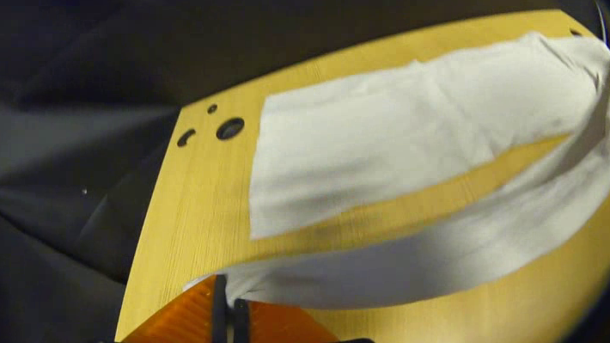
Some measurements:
Find the depth of the yellow wooden table at 197,219.
a: 14.2 in
b: 39.9 in
c: 8.4 in
d: 23.8 in
a: 14.2 in
Find the depth of the point at 358,154.
a: 6.4 in
b: 13.1 in
b: 13.1 in
Find the depth of the point at 92,187.
a: 40.7 in
b: 20.2 in
c: 14.2 in
d: 28.7 in
b: 20.2 in
Find the depth of the point at 74,37.
a: 10.4 in
b: 6.8 in
a: 10.4 in
